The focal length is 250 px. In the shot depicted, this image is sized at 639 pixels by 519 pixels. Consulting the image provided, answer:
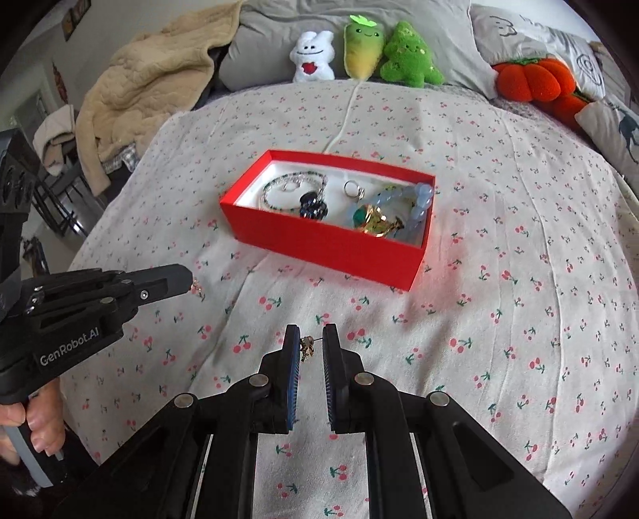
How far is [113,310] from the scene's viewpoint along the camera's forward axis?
0.072m

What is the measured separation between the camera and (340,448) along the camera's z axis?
0.424 feet

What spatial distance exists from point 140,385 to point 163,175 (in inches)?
16.35

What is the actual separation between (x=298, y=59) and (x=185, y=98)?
435 millimetres

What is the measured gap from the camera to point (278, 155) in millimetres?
253

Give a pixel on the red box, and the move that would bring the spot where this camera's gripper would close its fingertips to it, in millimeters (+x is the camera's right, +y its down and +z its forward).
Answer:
(326, 240), offset (9, -60, 61)

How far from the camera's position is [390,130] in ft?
1.090

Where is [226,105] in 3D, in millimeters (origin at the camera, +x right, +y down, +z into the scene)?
(-212, -405, 477)

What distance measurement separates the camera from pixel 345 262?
0.201 meters

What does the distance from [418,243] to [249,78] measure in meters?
0.855

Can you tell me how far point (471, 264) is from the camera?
0.193m

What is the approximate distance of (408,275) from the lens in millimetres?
180

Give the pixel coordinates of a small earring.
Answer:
(197,288)

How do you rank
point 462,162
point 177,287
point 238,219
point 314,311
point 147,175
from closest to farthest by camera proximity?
point 177,287
point 314,311
point 238,219
point 462,162
point 147,175

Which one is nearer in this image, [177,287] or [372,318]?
[177,287]

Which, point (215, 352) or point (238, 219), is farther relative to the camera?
point (238, 219)

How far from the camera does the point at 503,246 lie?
198 mm

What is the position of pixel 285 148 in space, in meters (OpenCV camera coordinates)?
(-0.042, -0.187, 0.345)

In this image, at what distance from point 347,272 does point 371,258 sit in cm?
3.3
